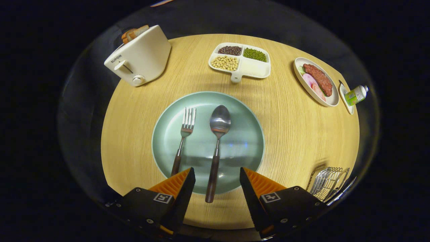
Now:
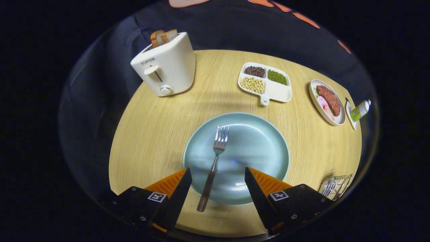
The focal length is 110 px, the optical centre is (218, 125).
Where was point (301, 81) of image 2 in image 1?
[284, 58]
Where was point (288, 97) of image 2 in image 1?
[266, 73]
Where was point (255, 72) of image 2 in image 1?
[229, 51]
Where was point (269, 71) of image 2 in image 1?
[246, 49]
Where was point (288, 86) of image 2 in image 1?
[267, 62]
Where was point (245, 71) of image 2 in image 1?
[219, 51]
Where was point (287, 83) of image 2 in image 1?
[266, 60]
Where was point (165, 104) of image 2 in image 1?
[140, 93]
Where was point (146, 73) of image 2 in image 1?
[116, 69]
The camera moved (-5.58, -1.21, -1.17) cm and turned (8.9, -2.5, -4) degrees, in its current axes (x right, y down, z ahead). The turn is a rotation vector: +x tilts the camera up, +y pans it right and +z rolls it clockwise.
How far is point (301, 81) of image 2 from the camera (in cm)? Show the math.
In image 1: (284, 58)
Lens distortion: too large to triangulate
Depth ≈ 29.0 cm
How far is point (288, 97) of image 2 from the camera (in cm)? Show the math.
In image 1: (266, 73)
Lens distortion: too large to triangulate
Depth ≈ 24.9 cm
